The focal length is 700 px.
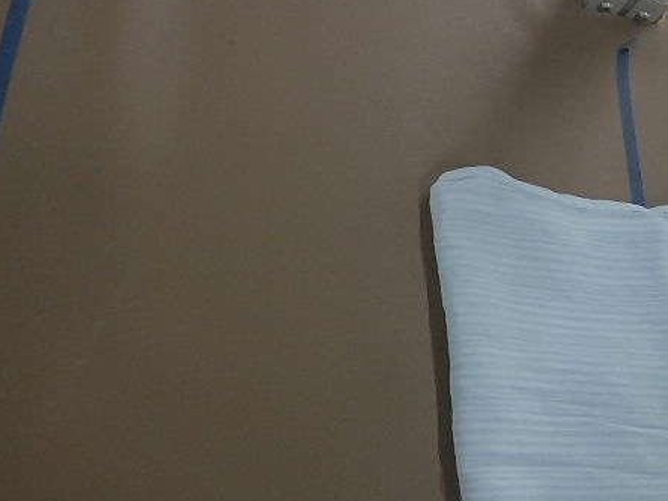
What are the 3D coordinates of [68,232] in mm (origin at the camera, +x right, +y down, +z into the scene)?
(-134, -9, 359)

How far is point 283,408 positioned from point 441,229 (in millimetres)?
138

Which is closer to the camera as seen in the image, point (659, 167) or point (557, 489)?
point (557, 489)

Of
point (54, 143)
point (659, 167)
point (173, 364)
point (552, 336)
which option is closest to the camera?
point (173, 364)

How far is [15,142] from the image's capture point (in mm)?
370

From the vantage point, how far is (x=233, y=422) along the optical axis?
345 mm

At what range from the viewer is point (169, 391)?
1.125 ft

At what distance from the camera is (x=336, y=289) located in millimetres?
383

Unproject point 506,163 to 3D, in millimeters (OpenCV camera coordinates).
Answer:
(110, -56, 442)

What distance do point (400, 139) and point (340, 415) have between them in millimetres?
173

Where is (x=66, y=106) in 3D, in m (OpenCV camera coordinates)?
(-0.144, -0.078, 0.384)

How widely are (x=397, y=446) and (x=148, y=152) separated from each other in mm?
206

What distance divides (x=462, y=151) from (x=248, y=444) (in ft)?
0.723

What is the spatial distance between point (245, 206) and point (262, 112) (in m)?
0.063

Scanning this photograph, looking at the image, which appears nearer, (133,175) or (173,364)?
(173,364)

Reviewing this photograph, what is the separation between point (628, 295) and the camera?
426 millimetres

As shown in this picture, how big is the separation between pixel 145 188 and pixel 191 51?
0.307 feet

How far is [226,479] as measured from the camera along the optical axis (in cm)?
33.4

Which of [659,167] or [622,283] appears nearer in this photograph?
[622,283]

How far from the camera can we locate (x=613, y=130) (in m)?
0.474

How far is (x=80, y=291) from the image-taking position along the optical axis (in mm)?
350

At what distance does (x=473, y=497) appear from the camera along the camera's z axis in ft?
1.161

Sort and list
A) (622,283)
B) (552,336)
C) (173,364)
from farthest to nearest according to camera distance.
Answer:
(622,283), (552,336), (173,364)
